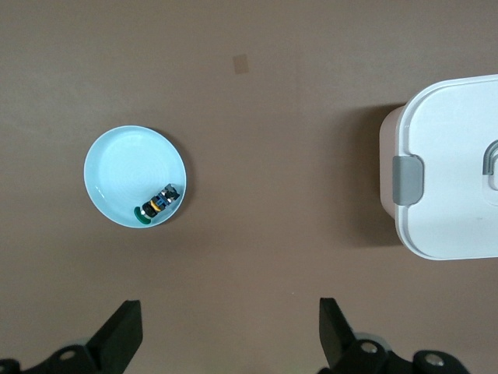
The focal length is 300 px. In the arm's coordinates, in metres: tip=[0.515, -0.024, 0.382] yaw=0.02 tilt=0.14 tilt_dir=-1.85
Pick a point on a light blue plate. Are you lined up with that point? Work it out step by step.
Light blue plate: at (132, 161)
Spot straight below the gripper: (254, 177)
Offset right in the picture ≈ -0.219 m
Offset up in the picture ≈ 0.033 m
Picture right, in the arm's axes = (cos(yaw), sin(yaw)) = (cos(0.02), sin(0.02)) = (1.000, 0.020)
Picture up, in the arm's axes = (-sin(yaw), cos(yaw)) = (-0.020, 1.000)
Move = offset right × picture right + offset up × picture up = -0.219 × (1.000, 0.020) + 0.033 × (-0.020, 1.000) = (-0.220, 0.029) m
Target = tip + move = (0.515, -0.024) + (-0.220, 0.029) = (0.295, 0.005) m
Distance to move = √((-0.220)² + 0.029²) = 0.222 m
Lined up (within 0.02 m)? 0.222 ≥ 0.02, so no
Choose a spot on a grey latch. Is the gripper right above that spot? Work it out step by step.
Grey latch: at (407, 167)
Spot straight below the gripper: (254, 177)
Offset right in the picture ≈ 0.200 m
Offset up in the picture ≈ 0.038 m
Picture right, in the arm's axes = (cos(yaw), sin(yaw)) = (cos(0.02), sin(0.02)) = (1.000, 0.020)
Picture up, in the arm's axes = (-sin(yaw), cos(yaw)) = (-0.020, 1.000)
Move = offset right × picture right + offset up × picture up = 0.200 × (1.000, 0.020) + 0.038 × (-0.020, 1.000) = (0.199, 0.042) m
Target = tip + move = (0.515, -0.024) + (0.199, 0.042) = (0.714, 0.018) m
Distance to move = √(0.199² + 0.042²) = 0.203 m
Lined up (within 0.02 m)? 0.203 ≥ 0.02, so no
